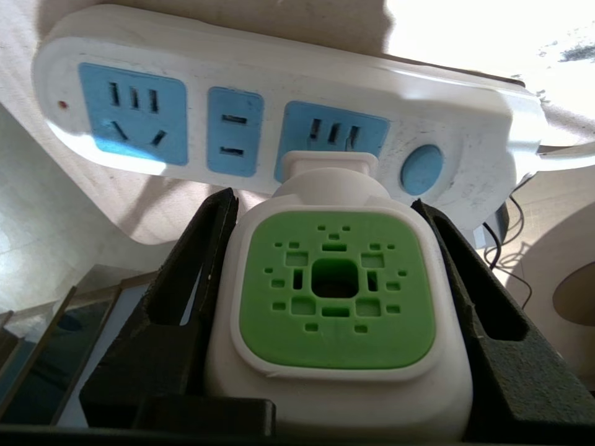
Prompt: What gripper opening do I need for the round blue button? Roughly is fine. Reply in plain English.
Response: The breadth of the round blue button is about 2 cm.

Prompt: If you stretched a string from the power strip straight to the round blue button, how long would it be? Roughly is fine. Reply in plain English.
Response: The power strip and the round blue button are 7 cm apart.

